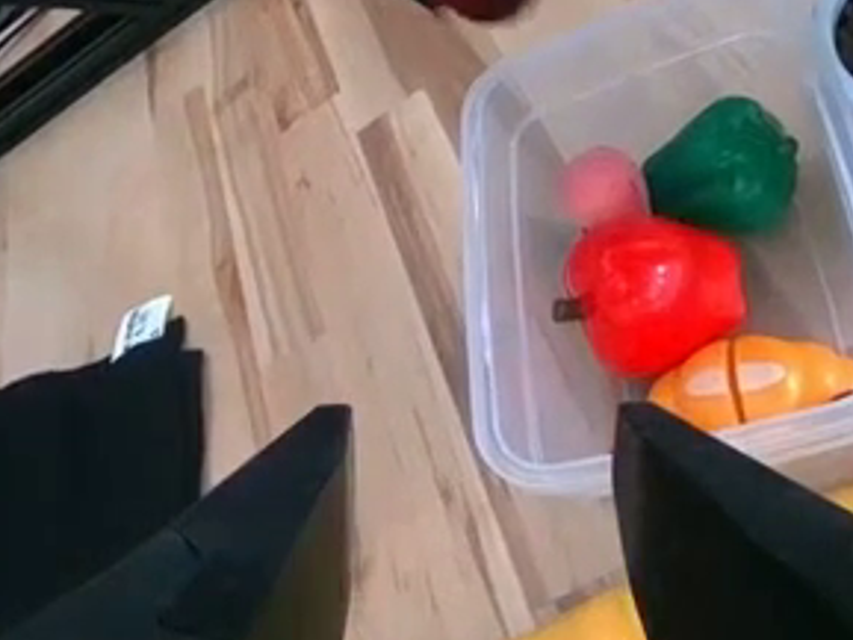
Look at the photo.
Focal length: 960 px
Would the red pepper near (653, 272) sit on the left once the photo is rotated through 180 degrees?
Yes
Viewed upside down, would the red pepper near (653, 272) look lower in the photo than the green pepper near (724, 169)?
No
